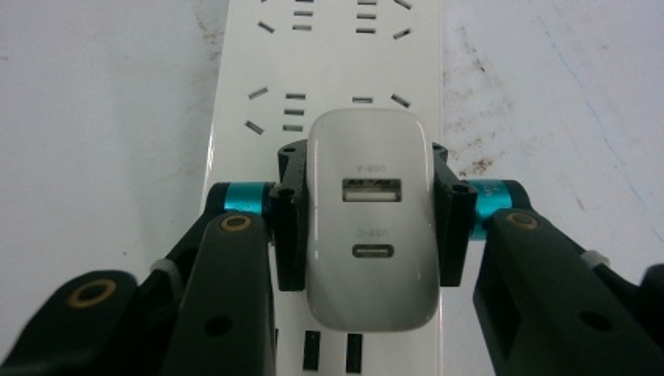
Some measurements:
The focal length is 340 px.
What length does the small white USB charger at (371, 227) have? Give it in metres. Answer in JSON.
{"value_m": 0.060}
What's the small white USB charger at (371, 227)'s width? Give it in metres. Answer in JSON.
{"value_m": 0.033}
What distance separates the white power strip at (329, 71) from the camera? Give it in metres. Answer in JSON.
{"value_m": 0.131}
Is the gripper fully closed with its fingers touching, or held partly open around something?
Partly open, around an object
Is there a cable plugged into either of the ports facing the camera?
No, both ports are empty.
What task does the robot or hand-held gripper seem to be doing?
It seems to be plugging a USB charger into a power strip or unplugging it.
